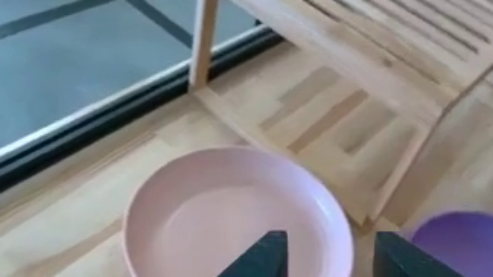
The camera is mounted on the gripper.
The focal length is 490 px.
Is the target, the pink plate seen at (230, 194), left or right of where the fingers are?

That's left.

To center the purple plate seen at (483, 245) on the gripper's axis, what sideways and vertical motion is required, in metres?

You'd move 0.182 metres to the right and 0.188 metres down.

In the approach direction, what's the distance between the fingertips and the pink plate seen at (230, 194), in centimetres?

About 34.6 centimetres.

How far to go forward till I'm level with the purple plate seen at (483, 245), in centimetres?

Close to 34.7 centimetres.

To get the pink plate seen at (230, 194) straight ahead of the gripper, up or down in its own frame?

In the gripper frame, pointing straight at the pink plate seen at (230, 194) requires the gripper to move down.

